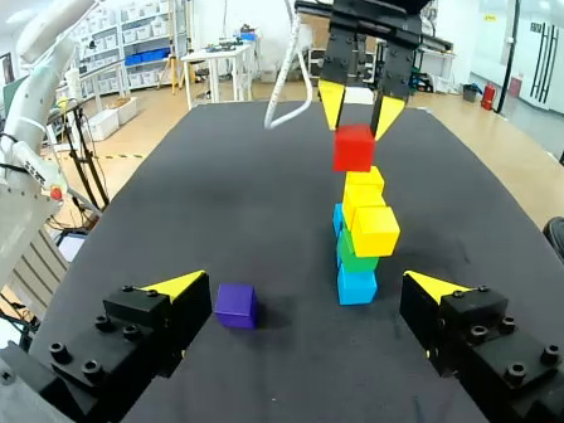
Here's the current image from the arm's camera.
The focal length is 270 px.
In the photo, does the purple cube at (236, 307) lie right or left of the yellow cube at (375, 229)? Answer in JSON.
Answer: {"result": "left"}
Pretend the robot grabs the purple cube at (236, 307) and brings it to the red cube at (353, 137). Does the gripper carry it left or right in the frame? Answer in JSON.
Answer: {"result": "right"}
Regarding the picture, is the yellow cube at (375, 229) down or up from the purple cube at (236, 307)? Answer in JSON.
Answer: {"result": "up"}
Which direction in the image, down or up, should the purple cube at (236, 307) be moved toward the red cube at (353, 137)? Answer in JSON.
Answer: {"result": "up"}
Does the red cube at (353, 137) have a width smaller than 7 centimeters? Answer in JSON.
Answer: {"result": true}
